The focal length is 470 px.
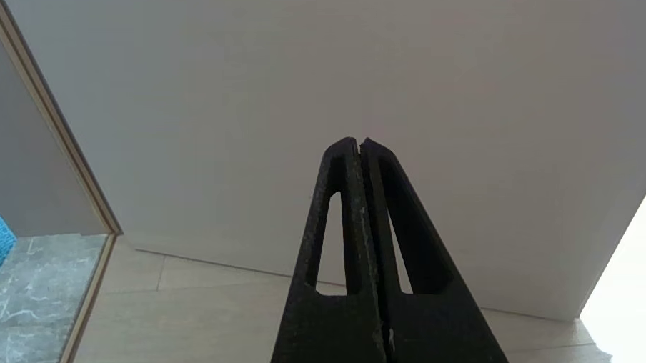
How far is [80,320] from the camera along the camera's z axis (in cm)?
90.4

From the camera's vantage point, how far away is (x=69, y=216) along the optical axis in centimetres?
101.3

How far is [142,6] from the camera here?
0.620 metres

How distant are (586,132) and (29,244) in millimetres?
1118

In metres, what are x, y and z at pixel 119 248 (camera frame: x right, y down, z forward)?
(-0.460, 0.151, 1.045)

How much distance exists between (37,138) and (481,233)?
818 millimetres

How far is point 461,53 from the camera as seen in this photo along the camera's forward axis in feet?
1.835

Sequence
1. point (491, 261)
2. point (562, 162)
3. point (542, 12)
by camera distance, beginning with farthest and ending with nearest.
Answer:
point (491, 261), point (562, 162), point (542, 12)

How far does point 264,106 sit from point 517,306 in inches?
22.68

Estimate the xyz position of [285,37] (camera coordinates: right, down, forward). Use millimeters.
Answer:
(-49, -188, 601)

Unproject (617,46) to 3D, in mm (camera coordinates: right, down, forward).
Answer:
(324, -150, 512)

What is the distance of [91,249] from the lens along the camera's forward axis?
1026mm

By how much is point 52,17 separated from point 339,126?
1.481 ft

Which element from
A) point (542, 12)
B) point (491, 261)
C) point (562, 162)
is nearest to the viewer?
point (542, 12)

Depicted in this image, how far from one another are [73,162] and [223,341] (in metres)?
0.452

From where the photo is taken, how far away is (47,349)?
0.856 m

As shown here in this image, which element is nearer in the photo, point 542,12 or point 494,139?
point 542,12

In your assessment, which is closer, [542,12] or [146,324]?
[542,12]

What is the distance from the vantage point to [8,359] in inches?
33.23

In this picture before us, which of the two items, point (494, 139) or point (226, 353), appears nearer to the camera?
point (494, 139)

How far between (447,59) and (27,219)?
0.964m

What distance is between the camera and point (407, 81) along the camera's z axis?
23.69 inches

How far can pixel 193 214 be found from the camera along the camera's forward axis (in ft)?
2.961
